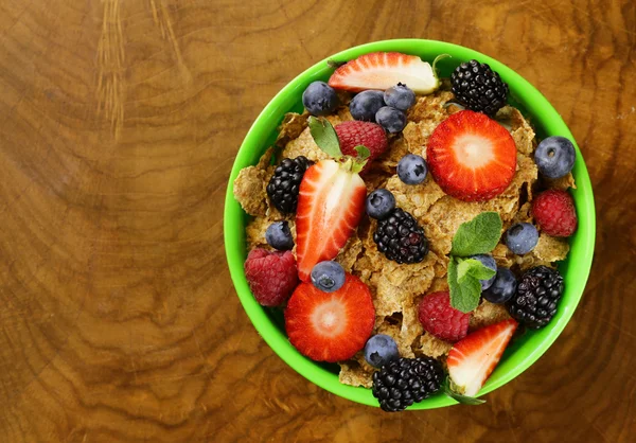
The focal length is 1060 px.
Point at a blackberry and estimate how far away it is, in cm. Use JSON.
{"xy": [406, 382], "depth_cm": 43.1}
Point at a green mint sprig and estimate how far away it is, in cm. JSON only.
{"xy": [471, 267], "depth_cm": 42.5}
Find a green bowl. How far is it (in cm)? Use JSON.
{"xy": [542, 125], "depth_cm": 46.9}
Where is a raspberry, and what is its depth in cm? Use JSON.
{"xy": [270, 276], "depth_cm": 45.2}
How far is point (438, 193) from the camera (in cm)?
44.9
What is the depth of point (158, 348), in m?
0.534
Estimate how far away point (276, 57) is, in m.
0.533
